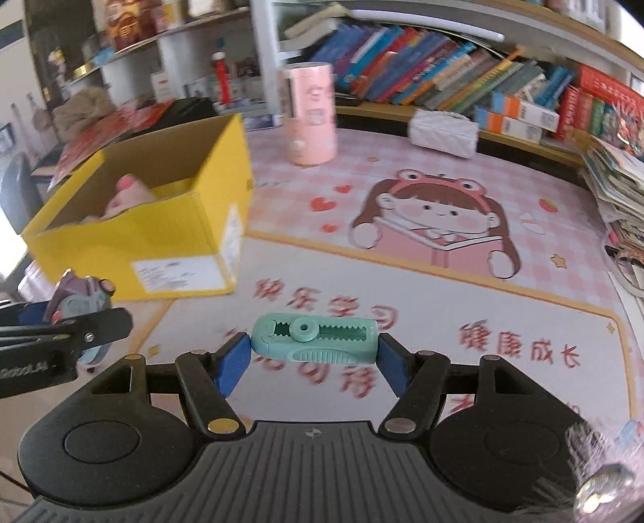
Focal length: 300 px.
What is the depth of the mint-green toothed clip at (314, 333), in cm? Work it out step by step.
Actual size ≈ 2.2 cm
Endpoints: (313, 362), (316, 316)
Size in the image = √((316 - 313)² + (362 - 316)²) = 46 px
Depth = focal length × actual size / size in the image = 300 × 2.2 / 46 = 14.3 cm
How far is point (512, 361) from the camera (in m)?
0.21
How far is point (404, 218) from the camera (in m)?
0.35
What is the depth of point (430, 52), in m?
0.46
